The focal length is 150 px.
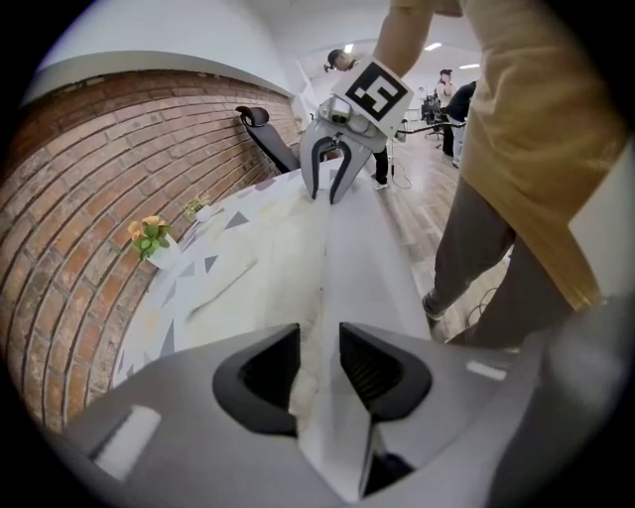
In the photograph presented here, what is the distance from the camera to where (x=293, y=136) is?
5.522ft

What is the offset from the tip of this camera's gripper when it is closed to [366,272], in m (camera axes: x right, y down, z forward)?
(0.037, -0.035, 0.027)

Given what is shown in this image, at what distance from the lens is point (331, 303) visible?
0.416ft

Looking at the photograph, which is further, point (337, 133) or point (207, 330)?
point (337, 133)

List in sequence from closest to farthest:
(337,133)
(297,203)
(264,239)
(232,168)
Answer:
(337,133), (264,239), (297,203), (232,168)

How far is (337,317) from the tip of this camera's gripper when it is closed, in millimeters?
10

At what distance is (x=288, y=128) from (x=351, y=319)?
2.22 meters

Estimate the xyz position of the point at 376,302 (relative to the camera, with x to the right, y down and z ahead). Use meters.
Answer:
(0.047, 0.041, 0.115)

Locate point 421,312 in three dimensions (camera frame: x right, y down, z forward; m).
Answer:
(0.080, 0.047, 0.099)

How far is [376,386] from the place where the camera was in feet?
0.19

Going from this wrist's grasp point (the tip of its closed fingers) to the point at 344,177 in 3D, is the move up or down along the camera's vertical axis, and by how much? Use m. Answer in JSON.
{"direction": "up", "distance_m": 0.163}

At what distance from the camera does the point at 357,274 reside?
5.44 inches

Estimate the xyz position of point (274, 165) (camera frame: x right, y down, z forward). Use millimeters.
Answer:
(-388, -753, 1139)

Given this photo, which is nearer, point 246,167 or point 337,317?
point 337,317

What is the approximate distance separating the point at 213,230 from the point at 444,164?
112.47 inches

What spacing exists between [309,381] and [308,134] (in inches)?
10.53

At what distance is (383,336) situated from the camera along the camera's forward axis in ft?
0.25

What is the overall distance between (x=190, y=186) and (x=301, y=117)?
1936 mm

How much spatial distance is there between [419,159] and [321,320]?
115.06 inches

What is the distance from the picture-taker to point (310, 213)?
23.5 cm

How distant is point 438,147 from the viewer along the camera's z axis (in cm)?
217.1

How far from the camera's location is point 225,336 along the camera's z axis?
137mm

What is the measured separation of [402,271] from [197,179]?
2.476 feet

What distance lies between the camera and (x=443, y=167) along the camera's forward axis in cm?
160.5

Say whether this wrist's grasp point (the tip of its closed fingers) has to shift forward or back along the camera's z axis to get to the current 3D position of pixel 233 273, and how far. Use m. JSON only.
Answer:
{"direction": "forward", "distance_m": 0.086}

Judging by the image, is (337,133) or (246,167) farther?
(246,167)

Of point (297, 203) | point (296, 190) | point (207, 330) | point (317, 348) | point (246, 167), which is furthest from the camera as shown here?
point (246, 167)
